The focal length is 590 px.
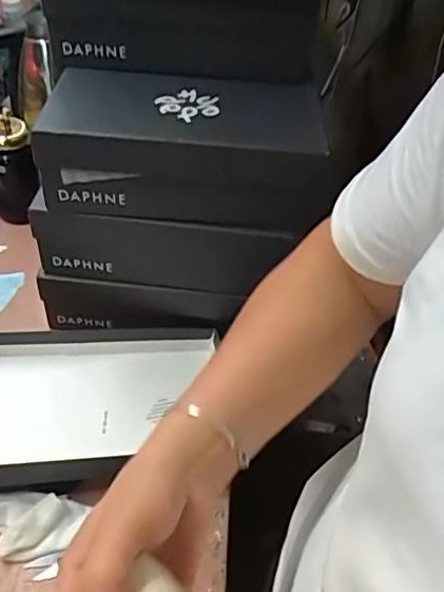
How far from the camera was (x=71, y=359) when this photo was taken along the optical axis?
711 millimetres

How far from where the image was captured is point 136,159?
0.60 metres

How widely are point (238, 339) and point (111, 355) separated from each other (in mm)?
360

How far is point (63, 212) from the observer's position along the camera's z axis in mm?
657

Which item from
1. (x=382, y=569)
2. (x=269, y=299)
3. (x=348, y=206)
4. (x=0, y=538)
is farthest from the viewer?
(x=0, y=538)

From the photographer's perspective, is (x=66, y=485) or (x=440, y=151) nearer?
(x=440, y=151)

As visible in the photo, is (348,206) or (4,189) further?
(4,189)

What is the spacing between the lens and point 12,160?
0.87 meters

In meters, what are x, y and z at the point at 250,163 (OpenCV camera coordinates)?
(0.028, -0.135, 0.617)

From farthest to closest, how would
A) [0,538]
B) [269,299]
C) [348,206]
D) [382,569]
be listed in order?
[0,538] → [269,299] → [348,206] → [382,569]

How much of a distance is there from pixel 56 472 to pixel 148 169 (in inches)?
12.54

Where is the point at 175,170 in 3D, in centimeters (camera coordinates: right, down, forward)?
(-4.8, -12.8, 61.5)

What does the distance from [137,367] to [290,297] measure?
374 millimetres

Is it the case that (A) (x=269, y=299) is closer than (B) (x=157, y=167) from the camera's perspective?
Yes

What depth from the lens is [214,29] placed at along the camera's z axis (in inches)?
27.73

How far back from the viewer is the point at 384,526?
279 millimetres

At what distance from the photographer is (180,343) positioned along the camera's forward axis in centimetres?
74.6

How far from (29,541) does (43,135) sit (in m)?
0.40

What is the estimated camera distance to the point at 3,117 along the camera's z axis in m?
0.85

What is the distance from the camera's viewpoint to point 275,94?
0.68 m

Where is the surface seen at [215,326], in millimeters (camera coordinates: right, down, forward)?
(-8, 39, 740)

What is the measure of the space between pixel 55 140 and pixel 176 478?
39.9 cm

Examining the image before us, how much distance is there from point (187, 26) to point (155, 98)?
0.313 ft
